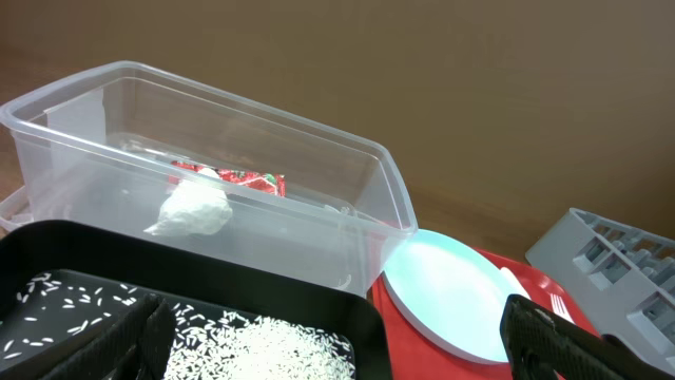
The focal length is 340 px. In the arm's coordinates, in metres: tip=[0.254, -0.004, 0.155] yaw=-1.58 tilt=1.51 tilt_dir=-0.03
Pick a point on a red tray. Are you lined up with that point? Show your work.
Red tray: pixel (420, 362)
Spot straight below the gripper: below the image
Gap right in the image ~ 0.140 m
Gap up in the image ~ 0.119 m
Image right, in the arm's axes = (cos(yaw), sin(yaw)) = (cos(-1.58), sin(-1.58)) = (-0.009, -1.000)
Image up, in the arm's axes = (-sin(yaw), cos(yaw)) = (1.000, -0.009)
Move = gap right * image right + gap up * image up = 0.140 * (-0.009, -1.000) + 0.119 * (1.000, -0.009) = (0.118, -0.141) m
Goal = tip + move = (0.254, -0.004) + (0.118, -0.141) = (0.372, -0.145) m
Length of the move = sqrt(0.118**2 + (-0.141)**2) = 0.184 m
Lined up (within 0.02 m)? 0.184 >= 0.02, so no
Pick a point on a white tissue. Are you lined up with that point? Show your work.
White tissue: pixel (195, 211)
Spot straight below the gripper: below the image
Gap right in the image ~ -0.078 m
Gap up in the image ~ 0.148 m
Image right, in the arm's axes = (cos(yaw), sin(yaw)) = (cos(-1.58), sin(-1.58)) = (-0.009, -1.000)
Image up, in the arm's axes = (-sin(yaw), cos(yaw)) = (1.000, -0.009)
Move = gap right * image right + gap up * image up = -0.078 * (-0.009, -1.000) + 0.148 * (1.000, -0.009) = (0.149, 0.077) m
Goal = tip + move = (0.254, -0.004) + (0.149, 0.077) = (0.403, 0.073) m
Length of the move = sqrt(0.149**2 + 0.077**2) = 0.168 m
Lined up (within 0.02 m)? 0.168 >= 0.02, so no
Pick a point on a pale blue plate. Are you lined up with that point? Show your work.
Pale blue plate: pixel (448, 288)
Spot straight below the gripper: below the image
Gap right in the image ~ 0.196 m
Gap up in the image ~ 0.222 m
Image right, in the arm's axes = (cos(yaw), sin(yaw)) = (cos(-1.58), sin(-1.58)) = (-0.009, -1.000)
Image up, in the arm's axes = (-sin(yaw), cos(yaw)) = (1.000, -0.009)
Move = gap right * image right + gap up * image up = 0.196 * (-0.009, -1.000) + 0.222 * (1.000, -0.009) = (0.220, -0.198) m
Goal = tip + move = (0.254, -0.004) + (0.220, -0.198) = (0.474, -0.202) m
Length of the move = sqrt(0.220**2 + (-0.198)**2) = 0.296 m
Lined up (within 0.02 m)? 0.296 >= 0.02, so no
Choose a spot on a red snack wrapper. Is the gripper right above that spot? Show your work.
Red snack wrapper: pixel (268, 183)
Spot straight below the gripper: below the image
Gap right in the image ~ -0.038 m
Gap up in the image ~ 0.302 m
Image right, in the arm's axes = (cos(yaw), sin(yaw)) = (cos(-1.58), sin(-1.58)) = (-0.009, -1.000)
Image up, in the arm's axes = (-sin(yaw), cos(yaw)) = (1.000, -0.009)
Move = gap right * image right + gap up * image up = -0.038 * (-0.009, -1.000) + 0.302 * (1.000, -0.009) = (0.302, 0.035) m
Goal = tip + move = (0.254, -0.004) + (0.302, 0.035) = (0.556, 0.031) m
Length of the move = sqrt(0.302**2 + 0.035**2) = 0.304 m
Lined up (within 0.02 m)? 0.304 >= 0.02, so no
